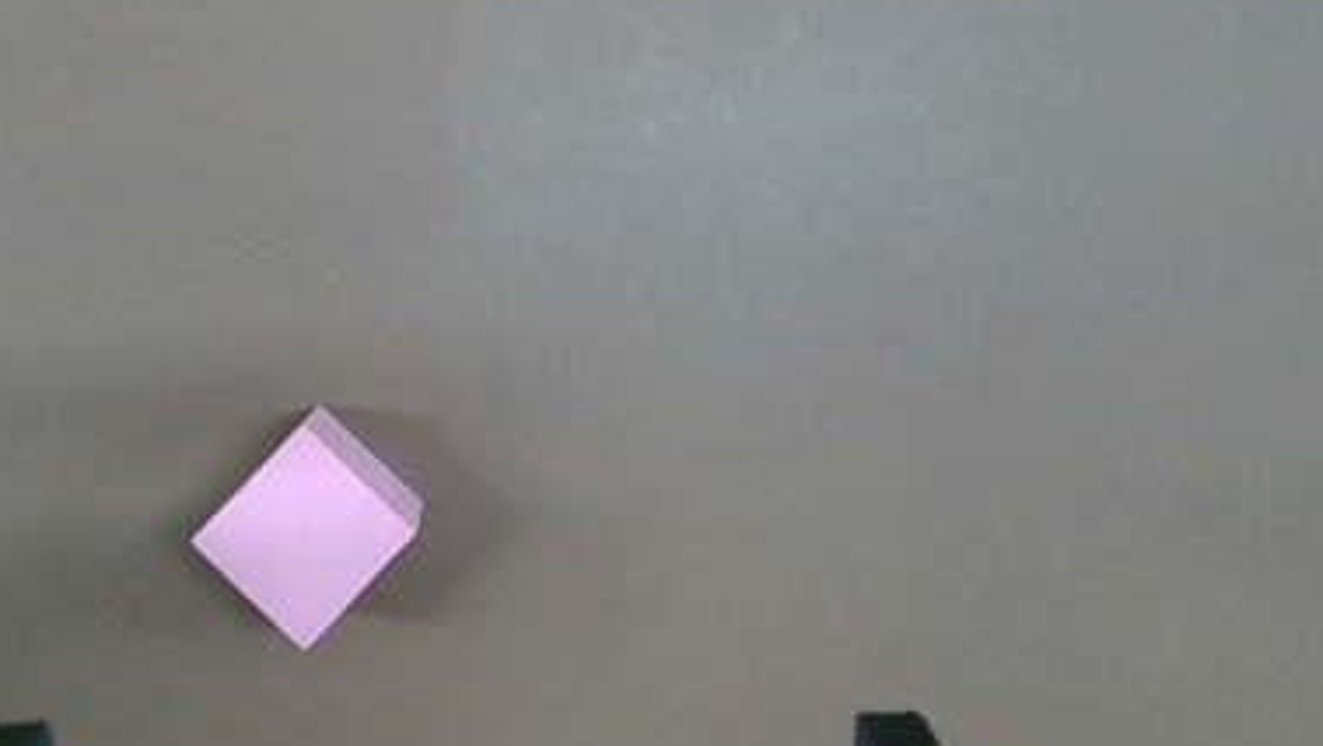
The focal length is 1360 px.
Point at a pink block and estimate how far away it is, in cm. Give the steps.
Pixel: (306, 534)
Edges: (257, 475), (369, 581)
Apparent size = √((369 − 257)² + (581 − 475)²) = 154 px
Actual size ≈ 5.7 cm
Depth = focal length × actual size ÷ apparent size = 1360 × 5.7 ÷ 154 = 50.3 cm
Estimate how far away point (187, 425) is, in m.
0.559
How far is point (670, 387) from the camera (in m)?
0.565
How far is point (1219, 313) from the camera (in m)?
0.572
